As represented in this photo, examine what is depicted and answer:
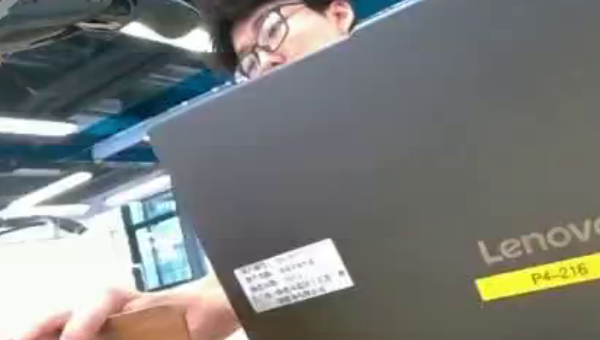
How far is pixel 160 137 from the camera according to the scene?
33.6 cm

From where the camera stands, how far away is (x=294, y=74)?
0.30 meters

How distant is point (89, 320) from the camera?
0.32 metres

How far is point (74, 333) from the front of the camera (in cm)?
31.5
